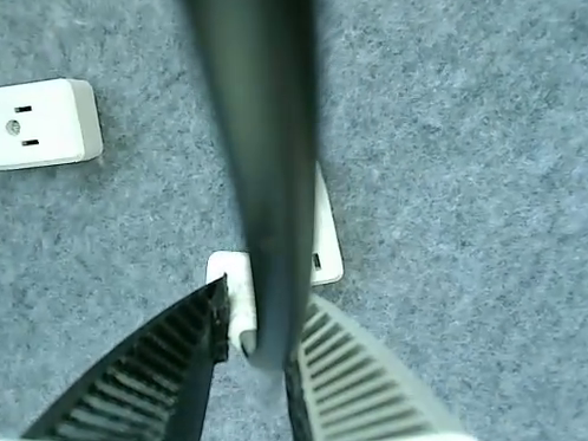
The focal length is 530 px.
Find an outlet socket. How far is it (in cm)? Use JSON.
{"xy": [23, 127], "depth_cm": 18.8}
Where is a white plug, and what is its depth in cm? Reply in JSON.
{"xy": [326, 246], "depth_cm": 20.1}
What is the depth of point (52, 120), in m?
0.187
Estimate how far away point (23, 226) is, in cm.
22.6
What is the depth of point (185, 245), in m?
0.220
